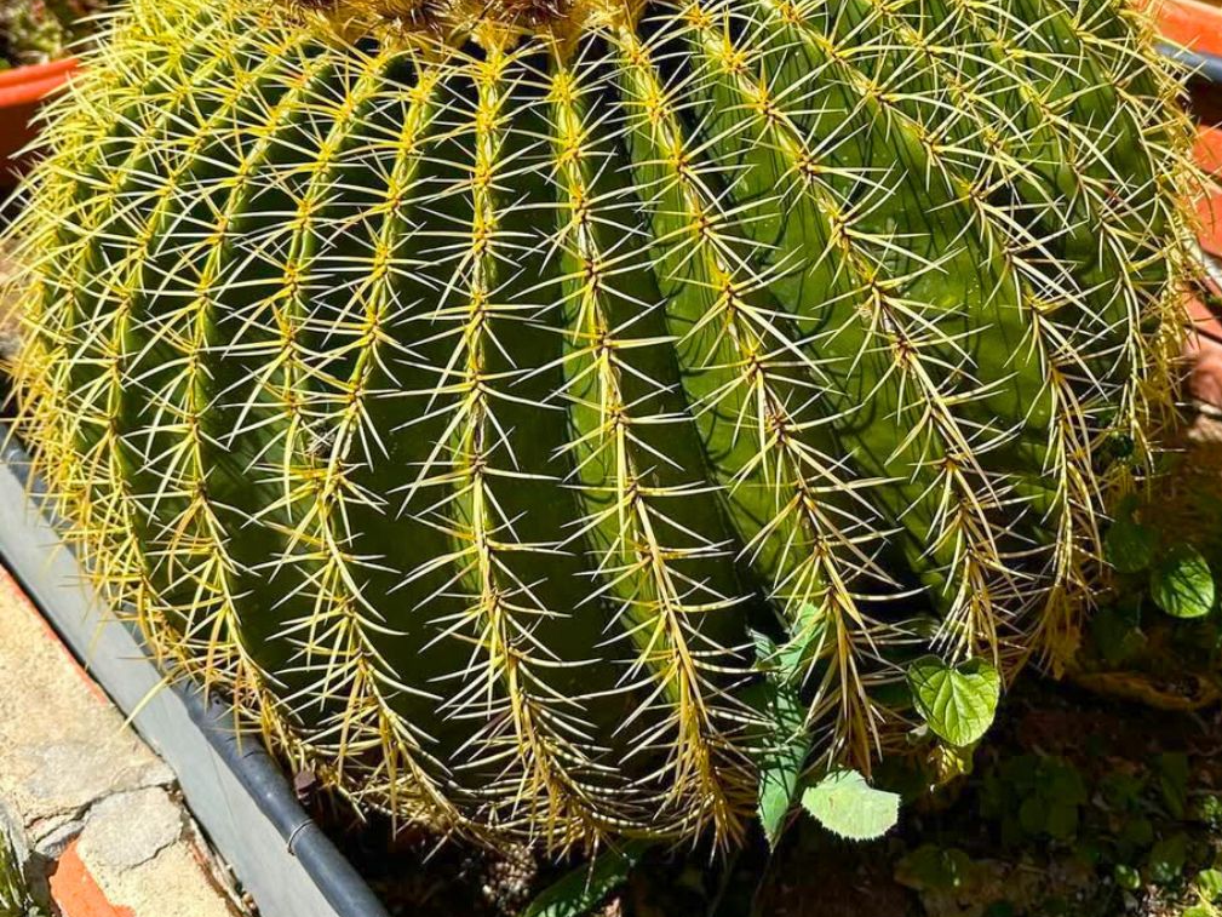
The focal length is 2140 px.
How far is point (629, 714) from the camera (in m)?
1.076
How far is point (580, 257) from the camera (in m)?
1.011
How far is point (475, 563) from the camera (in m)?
1.030
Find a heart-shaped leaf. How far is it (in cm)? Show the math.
Position in the image: (954, 698)
Endpoints: (914, 660), (987, 727)
Span in pixels = sqrt((987 - 914)^2 + (727 - 660)^2) = 99 px
True span ≈ 5.0 cm
Distance from the camera = focal length * true span / span in pixels = 2140 * 5.0 / 99 = 108.1 cm
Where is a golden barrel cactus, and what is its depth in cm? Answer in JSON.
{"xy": [603, 268], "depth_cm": 100.9}
